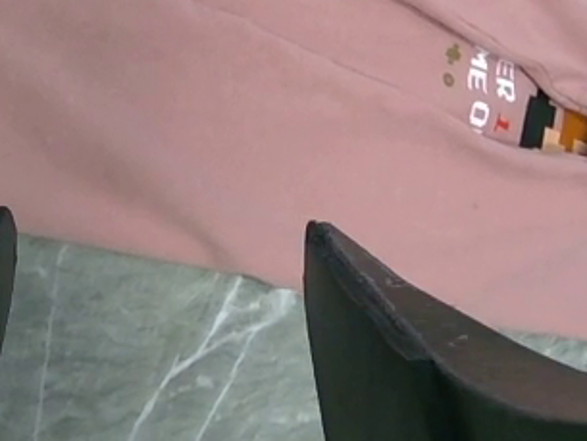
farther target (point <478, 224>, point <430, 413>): point <478, 224>
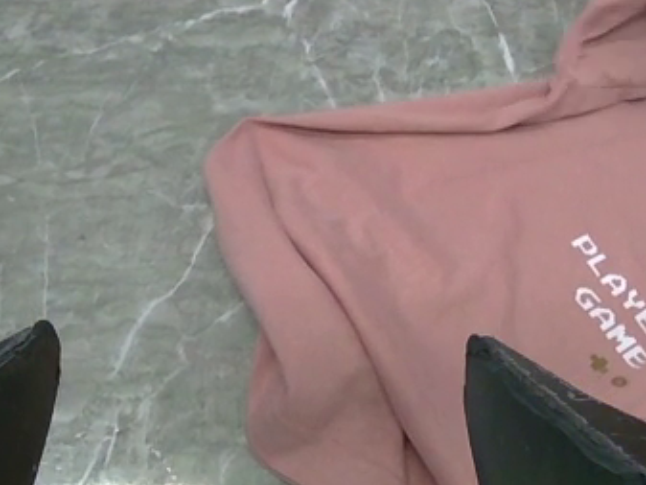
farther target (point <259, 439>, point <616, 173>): point <616, 173>
